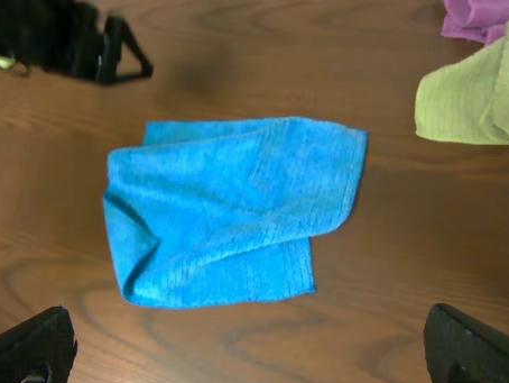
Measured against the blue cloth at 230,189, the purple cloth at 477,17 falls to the right in the image.
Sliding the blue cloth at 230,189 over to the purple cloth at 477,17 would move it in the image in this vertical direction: up.
